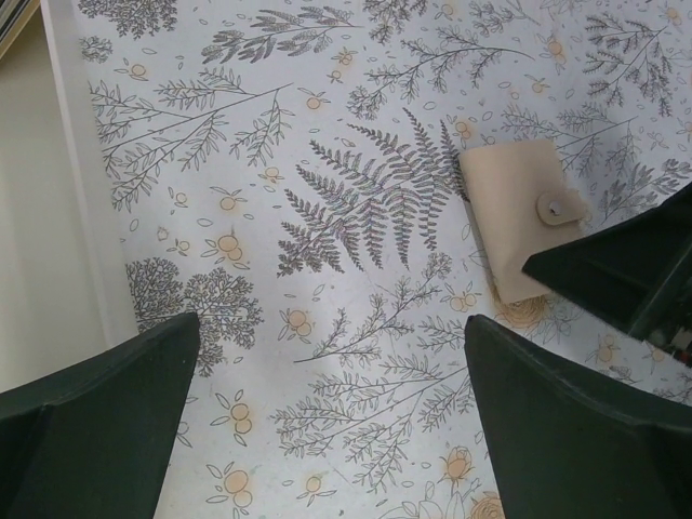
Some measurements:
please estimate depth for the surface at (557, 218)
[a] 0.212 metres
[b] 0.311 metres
[b]
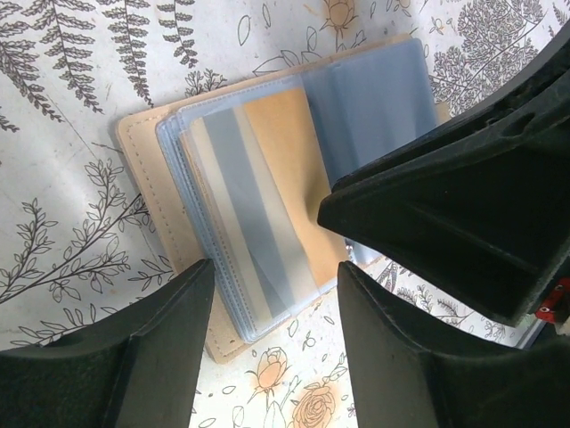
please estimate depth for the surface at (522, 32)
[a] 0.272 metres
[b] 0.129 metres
[a]
